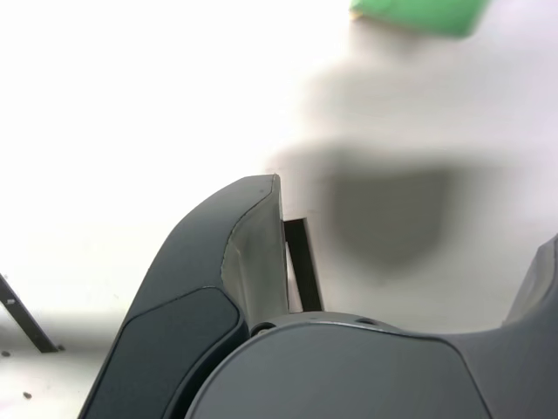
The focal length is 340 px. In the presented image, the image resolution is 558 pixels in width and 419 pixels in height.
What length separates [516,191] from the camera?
8.64 inches

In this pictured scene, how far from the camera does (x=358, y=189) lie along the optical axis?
228 millimetres

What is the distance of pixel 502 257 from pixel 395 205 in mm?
91

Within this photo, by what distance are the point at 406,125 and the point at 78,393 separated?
0.416 metres

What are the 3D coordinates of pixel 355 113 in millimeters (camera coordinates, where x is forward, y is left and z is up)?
(205, -48, 58)

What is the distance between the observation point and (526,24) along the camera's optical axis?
17.7cm

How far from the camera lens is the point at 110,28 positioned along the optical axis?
193 millimetres

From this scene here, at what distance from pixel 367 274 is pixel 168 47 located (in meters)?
0.205

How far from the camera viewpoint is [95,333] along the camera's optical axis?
1.041ft

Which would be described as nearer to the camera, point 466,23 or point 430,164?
point 466,23

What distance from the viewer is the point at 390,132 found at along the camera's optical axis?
208mm

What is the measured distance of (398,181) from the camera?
0.731ft

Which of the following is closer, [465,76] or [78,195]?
[465,76]

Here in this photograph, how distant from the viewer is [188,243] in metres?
0.088

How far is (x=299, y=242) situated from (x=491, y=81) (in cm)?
15.4

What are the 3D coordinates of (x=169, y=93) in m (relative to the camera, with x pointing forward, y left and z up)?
(0.208, 0.065, 0.071)

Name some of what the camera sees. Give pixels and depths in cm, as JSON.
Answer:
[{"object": "green cube", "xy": [419, 15], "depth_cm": 17.3}]

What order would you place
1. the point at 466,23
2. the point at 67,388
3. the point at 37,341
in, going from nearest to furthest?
1. the point at 466,23
2. the point at 37,341
3. the point at 67,388
